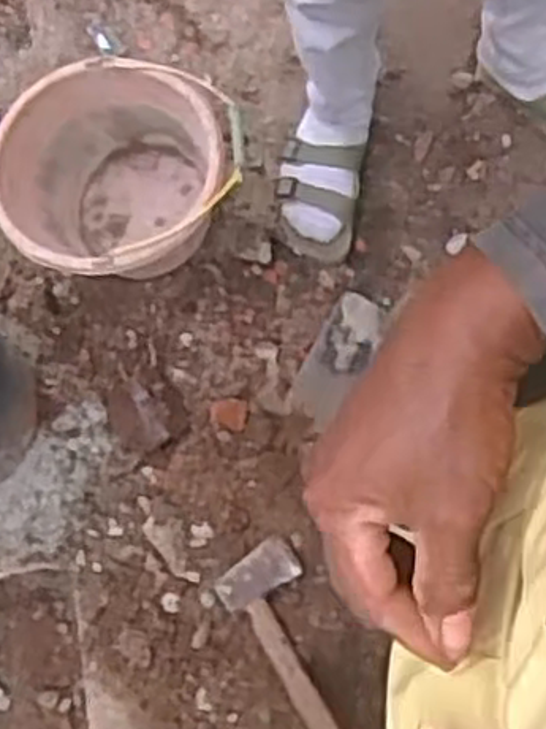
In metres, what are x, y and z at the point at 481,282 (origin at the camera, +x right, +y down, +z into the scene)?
(0.073, -0.029, 0.375)

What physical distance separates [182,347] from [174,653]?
0.37 m

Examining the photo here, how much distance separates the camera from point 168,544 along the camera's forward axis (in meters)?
1.29

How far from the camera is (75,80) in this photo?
1.23m

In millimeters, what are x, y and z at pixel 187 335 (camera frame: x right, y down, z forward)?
(-109, -38, 1324)

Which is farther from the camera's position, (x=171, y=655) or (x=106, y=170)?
(x=106, y=170)

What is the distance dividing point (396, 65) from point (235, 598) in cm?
82.5

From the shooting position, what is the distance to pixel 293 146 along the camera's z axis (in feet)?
4.49

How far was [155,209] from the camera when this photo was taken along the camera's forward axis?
54.71 inches

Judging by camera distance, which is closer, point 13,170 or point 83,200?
point 13,170

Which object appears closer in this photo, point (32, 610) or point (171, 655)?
point (171, 655)

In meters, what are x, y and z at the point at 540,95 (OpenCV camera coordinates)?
(0.357, -0.360, 1.414)

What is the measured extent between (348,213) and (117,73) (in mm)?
348

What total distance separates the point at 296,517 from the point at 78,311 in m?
0.39

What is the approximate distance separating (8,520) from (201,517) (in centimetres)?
24.9

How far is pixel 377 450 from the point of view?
0.39m

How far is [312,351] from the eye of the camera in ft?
4.25

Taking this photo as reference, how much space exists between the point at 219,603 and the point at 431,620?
0.89 m

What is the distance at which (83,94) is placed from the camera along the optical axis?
4.087 feet

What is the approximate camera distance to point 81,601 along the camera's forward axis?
1.31m

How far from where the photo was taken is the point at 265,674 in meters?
1.21
